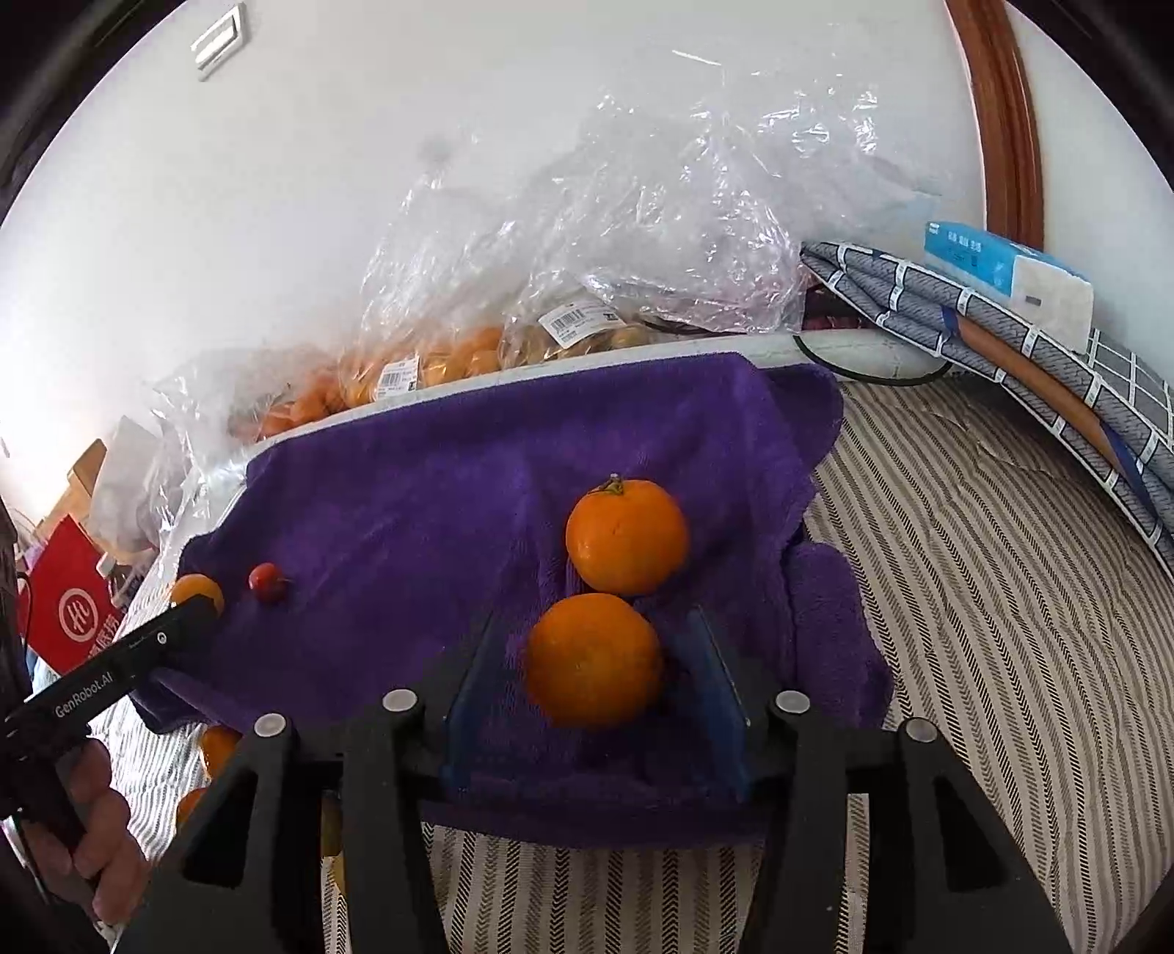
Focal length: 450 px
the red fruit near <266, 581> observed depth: 0.199 metres
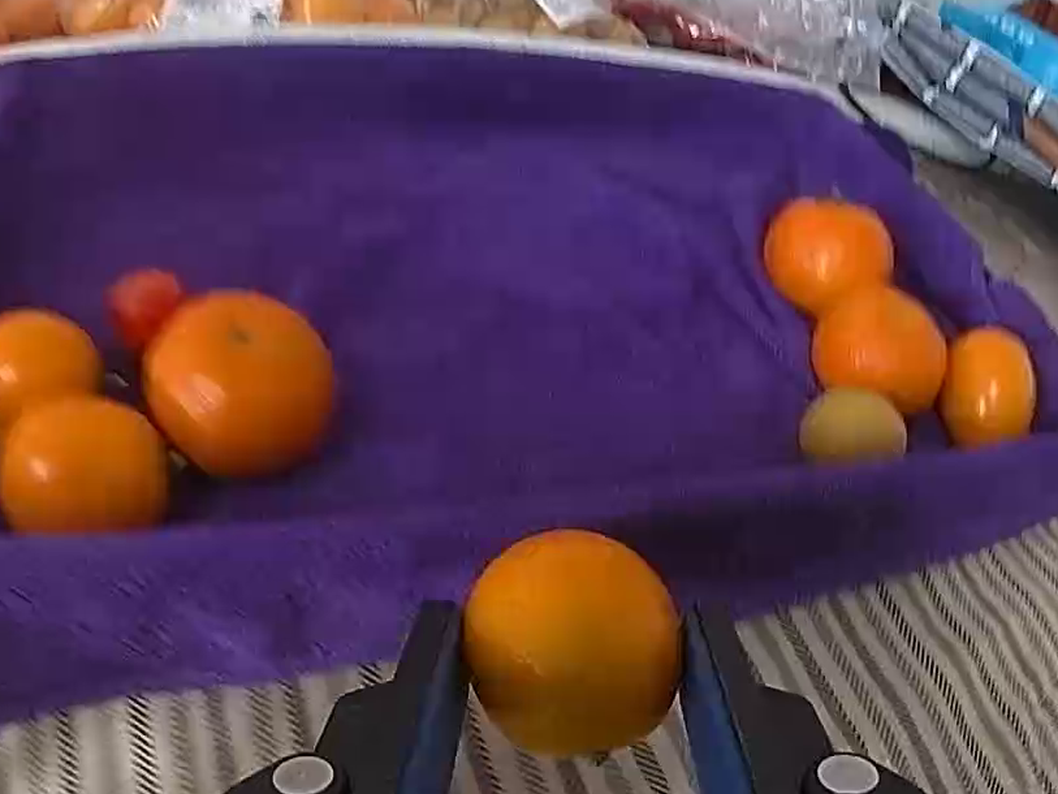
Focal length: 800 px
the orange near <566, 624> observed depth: 0.105 metres
